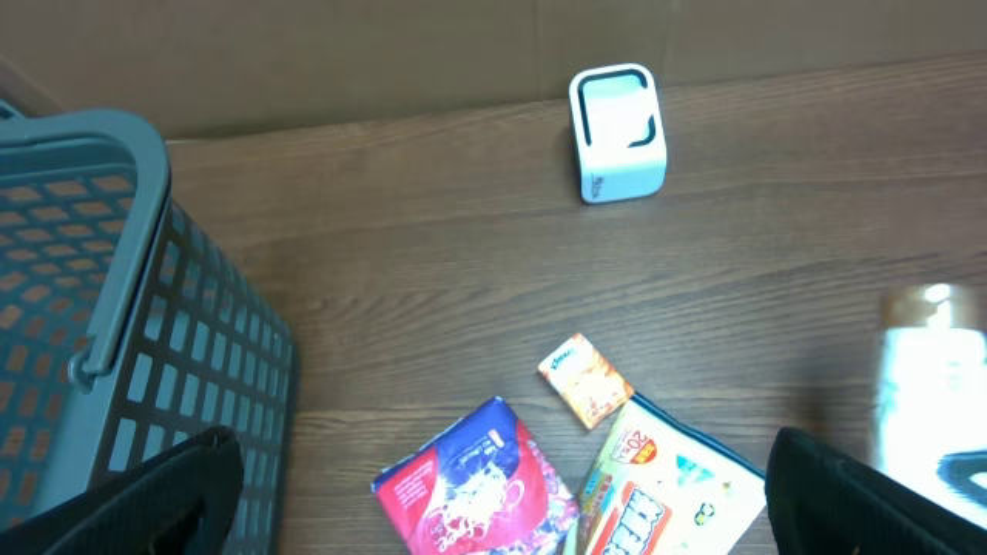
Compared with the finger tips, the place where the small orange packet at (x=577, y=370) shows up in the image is higher.
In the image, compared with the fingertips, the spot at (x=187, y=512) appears lower.
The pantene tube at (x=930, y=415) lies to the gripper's right.
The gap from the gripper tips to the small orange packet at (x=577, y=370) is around 37.7 cm.
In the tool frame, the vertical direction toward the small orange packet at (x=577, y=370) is down.
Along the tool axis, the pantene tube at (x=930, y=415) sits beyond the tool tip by 17.0 cm.
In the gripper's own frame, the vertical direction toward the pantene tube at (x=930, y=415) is down.
